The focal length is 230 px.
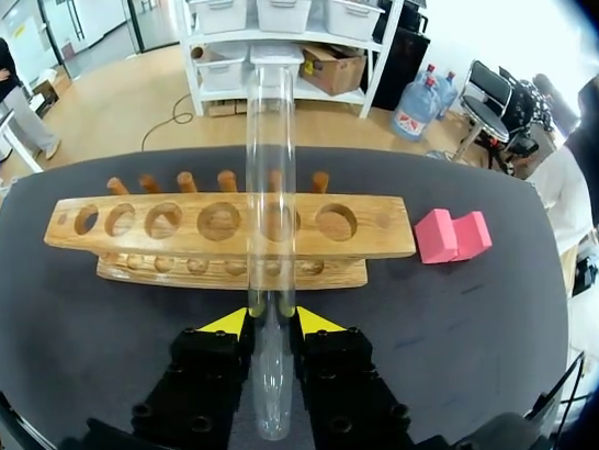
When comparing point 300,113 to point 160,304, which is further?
point 300,113

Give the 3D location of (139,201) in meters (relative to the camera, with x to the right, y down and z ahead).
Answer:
(-0.090, -0.014, 0.109)

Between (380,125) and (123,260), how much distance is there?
5.536 ft

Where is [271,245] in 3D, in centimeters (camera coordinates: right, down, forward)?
(-1.1, 0.8, 9.5)

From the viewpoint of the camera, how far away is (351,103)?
5.089ft

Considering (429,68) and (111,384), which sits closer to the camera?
(111,384)

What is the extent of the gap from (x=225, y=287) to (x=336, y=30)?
132.9 centimetres

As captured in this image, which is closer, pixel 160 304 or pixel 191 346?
pixel 191 346

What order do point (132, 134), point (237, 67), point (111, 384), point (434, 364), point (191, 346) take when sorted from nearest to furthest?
1. point (191, 346)
2. point (111, 384)
3. point (434, 364)
4. point (237, 67)
5. point (132, 134)

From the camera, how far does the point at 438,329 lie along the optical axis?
180 millimetres

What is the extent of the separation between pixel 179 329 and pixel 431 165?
0.347 m

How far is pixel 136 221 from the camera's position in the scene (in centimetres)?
10.3

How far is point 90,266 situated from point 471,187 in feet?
1.606

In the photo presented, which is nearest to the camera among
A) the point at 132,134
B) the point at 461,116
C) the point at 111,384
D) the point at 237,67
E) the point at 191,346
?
the point at 191,346

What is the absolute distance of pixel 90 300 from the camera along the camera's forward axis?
0.144 metres

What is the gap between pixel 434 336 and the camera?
0.177 meters

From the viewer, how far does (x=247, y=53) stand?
110.4 cm

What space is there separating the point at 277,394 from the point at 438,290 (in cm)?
18.7

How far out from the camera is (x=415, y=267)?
0.206 meters

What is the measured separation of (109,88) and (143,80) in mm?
511

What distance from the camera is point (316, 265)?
0.181 metres

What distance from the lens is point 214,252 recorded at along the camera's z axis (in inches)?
4.06

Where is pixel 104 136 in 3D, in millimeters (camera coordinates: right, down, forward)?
(-1478, -696, 1218)
